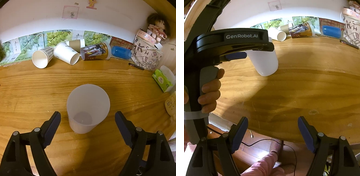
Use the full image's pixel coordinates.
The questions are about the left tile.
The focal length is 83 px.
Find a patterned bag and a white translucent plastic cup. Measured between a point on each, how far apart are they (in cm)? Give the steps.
Patterned bag: pixel (146, 56), depth ≈ 34.5 cm
White translucent plastic cup: pixel (88, 108), depth ≈ 10.5 cm
Difference across the image ≈ 38.8 cm
Depth difference = 34.5 - 10.5 = 24.0 cm
Total distance = √(difference across the image² + depth difference²) = √(38.8² + 24.0²) = 45.6 cm
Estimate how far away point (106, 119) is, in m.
0.189
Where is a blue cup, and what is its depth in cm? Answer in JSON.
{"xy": [120, 52], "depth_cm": 38.7}
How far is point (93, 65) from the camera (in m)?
0.321
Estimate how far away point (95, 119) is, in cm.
9.7
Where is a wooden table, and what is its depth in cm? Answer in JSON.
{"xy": [19, 92], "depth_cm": 19.0}
